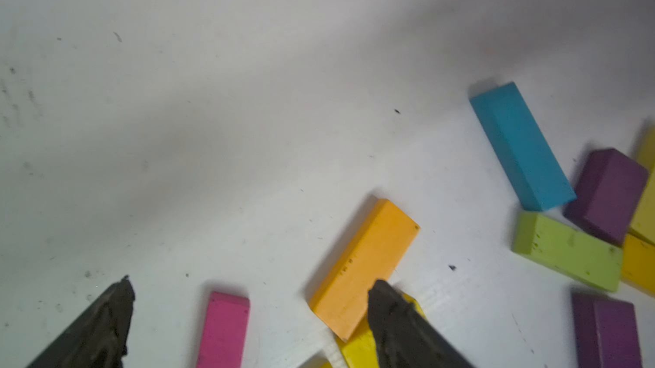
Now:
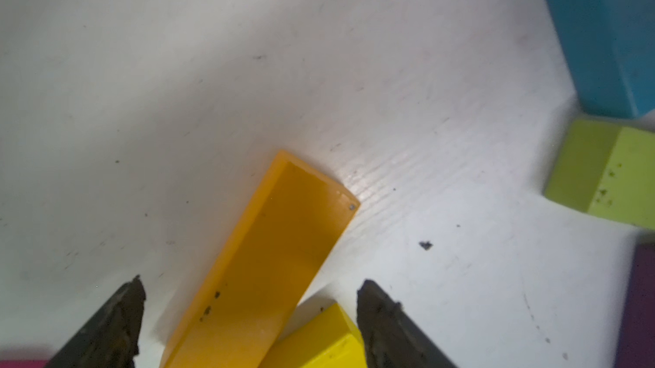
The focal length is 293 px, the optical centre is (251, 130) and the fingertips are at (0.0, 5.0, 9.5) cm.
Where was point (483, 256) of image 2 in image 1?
[484, 281]
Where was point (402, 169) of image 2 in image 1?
[437, 222]
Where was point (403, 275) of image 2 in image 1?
[441, 284]
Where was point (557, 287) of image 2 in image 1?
[531, 312]
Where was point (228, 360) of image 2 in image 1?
[351, 305]
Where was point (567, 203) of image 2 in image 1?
[521, 252]
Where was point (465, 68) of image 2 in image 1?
[464, 178]
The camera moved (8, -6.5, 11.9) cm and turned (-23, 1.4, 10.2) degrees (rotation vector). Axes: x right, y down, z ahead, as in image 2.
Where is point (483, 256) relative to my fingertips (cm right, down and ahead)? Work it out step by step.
Same point in image 1: (484, 281)
Lens distortion: small
Without the rotation = (484, 281) rotated by (23, -1.4, -10.2) degrees = (464, 114)
Parallax in y = 114 - 256 = -142 px
Pixels from centre = 114 - 130 = -16 px
Depth = (focal length * move down - pixels from centre * move ahead) / parallax = (293 * (-6.5) - (-16) * 11.9) / (-142) = (-1904.5 - (-190.4)) / (-142) = -1714.1 / (-142) = 12.1 cm
Right of the camera ~ 9.6 cm
Down from the camera ~ 4.8 cm
From the fingertips = (right, down, depth) - fingertips = (9.6, 4.8, 12.1) - (0.0, 5.0, 9.5) = (9.6, -0.2, 2.6) cm
Would closing now pinch that exact spot? no
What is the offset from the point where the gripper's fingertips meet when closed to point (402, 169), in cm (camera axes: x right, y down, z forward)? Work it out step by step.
Same point in image 1: (437, 222)
Lens distortion: small, but non-square pixels can throw off triangulation
Depth by eye ~ 10.8 cm
Right of the camera = (x - centre x) * depth / focal length = (402 - 251) * 10.8 / 293 = 5.6 cm
Down from the camera = (y - centre y) * depth / focal length = (169 - 130) * 10.8 / 293 = 1.4 cm
From the fingertips = (right, down, depth) - fingertips = (5.6, 1.4, 10.8) - (0.0, 5.0, 9.5) = (5.6, -3.6, 1.3) cm
Would closing now pinch that exact spot? no
